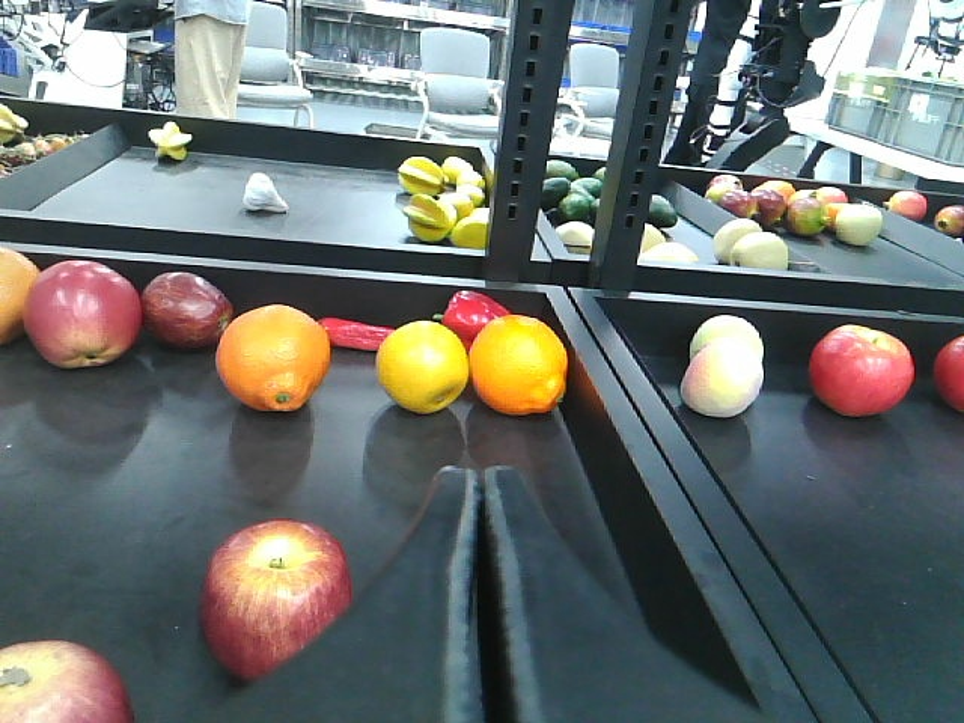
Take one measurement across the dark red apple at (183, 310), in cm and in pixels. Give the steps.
Actual size ≈ 7.1 cm
Endpoints: (164, 341), (203, 278)
Apparent size = √((203 - 164)² + (341 - 278)²) = 74 px
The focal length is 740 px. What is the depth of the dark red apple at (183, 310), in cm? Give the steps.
Depth = focal length · actual size / apparent size = 740 · 7.1 / 74 = 71.0 cm
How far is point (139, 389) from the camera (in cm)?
67.3
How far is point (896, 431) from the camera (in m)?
0.771
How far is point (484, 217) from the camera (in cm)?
113.0
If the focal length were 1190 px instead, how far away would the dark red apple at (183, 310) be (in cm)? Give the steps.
Depth = focal length · actual size / apparent size = 1190 · 7.1 / 74 = 114.2 cm
